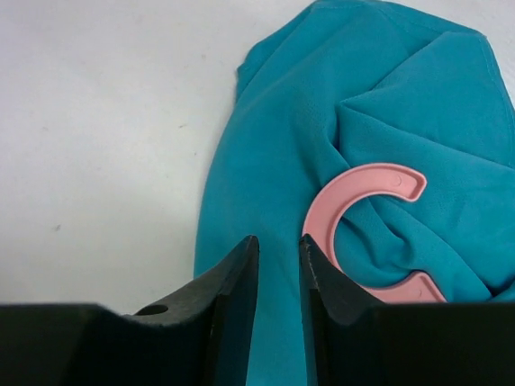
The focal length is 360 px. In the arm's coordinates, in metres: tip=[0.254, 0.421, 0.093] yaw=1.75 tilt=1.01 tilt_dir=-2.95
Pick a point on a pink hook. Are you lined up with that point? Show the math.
Pink hook: at (358, 183)
Going straight down, the gripper lands at: (283, 244)
Error right in the image ≈ 0.039 m
Error up in the image ≈ 0.029 m
Image right, in the arm's axes = (cos(yaw), sin(yaw)) = (cos(1.75), sin(1.75)) = (-0.178, 0.984)
Image up, in the arm's axes = (-sin(yaw), cos(yaw)) = (-0.984, -0.178)
Move = error right × image right + error up × image up = 0.039 × (-0.178, 0.984) + 0.029 × (-0.984, -0.178) = (-0.035, 0.033) m
Goal = tip + move = (0.254, 0.421) + (-0.035, 0.033) = (0.219, 0.454) m
Length of the move = √((-0.035)² + 0.033²) = 0.048 m
Lined up (within 0.02 m)? 0.048 ≥ 0.02, so no
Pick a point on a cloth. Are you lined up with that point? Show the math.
Cloth: at (363, 82)
Going straight down, the gripper lands at: (283, 244)
Error right in the image ≈ 0.045 m
Error up in the image ≈ 0.083 m
Image right, in the arm's axes = (cos(yaw), sin(yaw)) = (cos(1.75), sin(1.75)) = (-0.178, 0.984)
Image up, in the arm's axes = (-sin(yaw), cos(yaw)) = (-0.984, -0.178)
Move = error right × image right + error up × image up = 0.045 × (-0.178, 0.984) + 0.083 × (-0.984, -0.178) = (-0.090, 0.030) m
Goal = tip + move = (0.254, 0.421) + (-0.090, 0.030) = (0.164, 0.451) m
Length of the move = √((-0.090)² + 0.030²) = 0.095 m
Lined up (within 0.02 m)? 0.095 ≥ 0.02, so no
